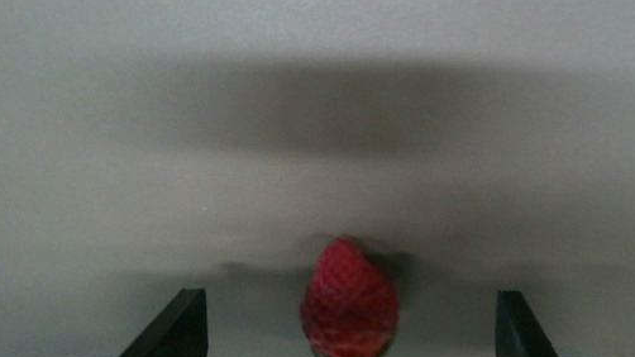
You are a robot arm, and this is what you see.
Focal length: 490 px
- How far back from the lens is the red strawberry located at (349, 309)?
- Around 0.147m.
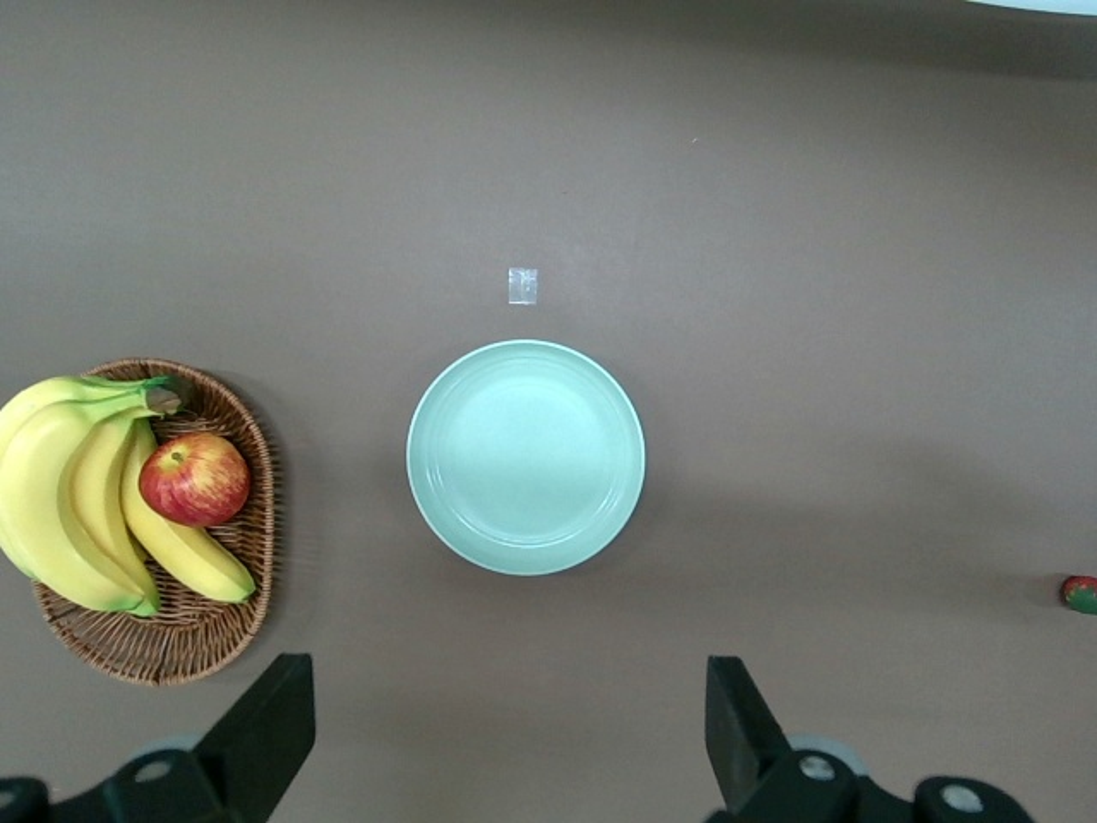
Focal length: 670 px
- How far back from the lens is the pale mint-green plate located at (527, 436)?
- Around 0.568m.
